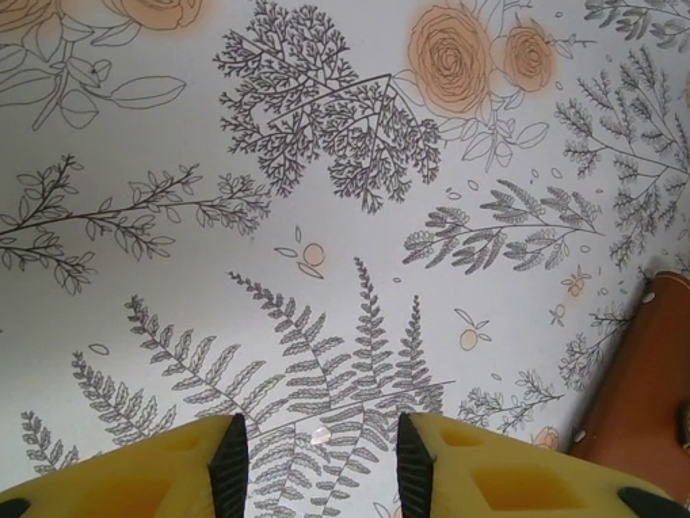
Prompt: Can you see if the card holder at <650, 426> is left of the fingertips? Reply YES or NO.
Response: NO.

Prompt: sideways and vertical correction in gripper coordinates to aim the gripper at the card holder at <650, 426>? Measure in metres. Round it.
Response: The gripper should go 0.14 metres to the right and 0.10 metres down.

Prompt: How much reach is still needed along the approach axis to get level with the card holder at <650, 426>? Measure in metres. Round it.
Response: Still 0.10 metres.

